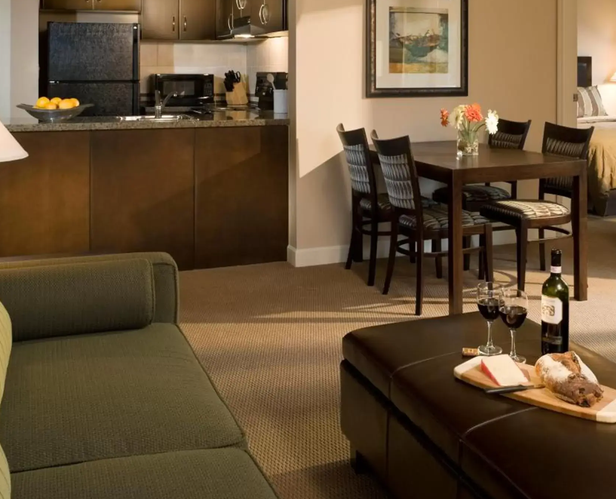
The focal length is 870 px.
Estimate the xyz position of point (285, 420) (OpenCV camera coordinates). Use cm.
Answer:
(-8, 62, 320)

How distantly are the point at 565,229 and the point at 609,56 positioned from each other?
362cm

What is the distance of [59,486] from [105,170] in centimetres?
398

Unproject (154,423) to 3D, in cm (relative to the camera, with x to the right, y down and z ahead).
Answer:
(-34, 39, 201)

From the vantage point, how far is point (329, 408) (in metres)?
3.28

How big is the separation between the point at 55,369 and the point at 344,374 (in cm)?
86

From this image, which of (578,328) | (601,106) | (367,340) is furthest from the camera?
(601,106)

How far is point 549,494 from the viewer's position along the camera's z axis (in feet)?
5.53

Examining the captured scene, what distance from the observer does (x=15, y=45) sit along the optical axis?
6780 mm

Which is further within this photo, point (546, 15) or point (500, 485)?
point (546, 15)

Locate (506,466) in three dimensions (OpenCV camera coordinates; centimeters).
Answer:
(42, 46, 181)

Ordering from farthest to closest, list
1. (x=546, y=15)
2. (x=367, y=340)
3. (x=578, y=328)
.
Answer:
(x=546, y=15), (x=578, y=328), (x=367, y=340)

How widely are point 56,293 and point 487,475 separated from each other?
1409 millimetres

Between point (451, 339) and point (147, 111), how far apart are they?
223 inches

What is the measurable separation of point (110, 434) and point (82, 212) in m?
3.72

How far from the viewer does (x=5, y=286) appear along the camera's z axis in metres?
2.60

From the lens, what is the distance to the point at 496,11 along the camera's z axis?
6.08 metres

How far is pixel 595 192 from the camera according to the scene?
24.8 ft

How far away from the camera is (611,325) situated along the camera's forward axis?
427 cm

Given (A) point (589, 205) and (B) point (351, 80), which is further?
(A) point (589, 205)

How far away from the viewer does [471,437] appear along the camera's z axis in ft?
6.39

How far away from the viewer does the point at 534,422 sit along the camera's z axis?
1.96m

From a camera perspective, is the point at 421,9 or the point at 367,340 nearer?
the point at 367,340
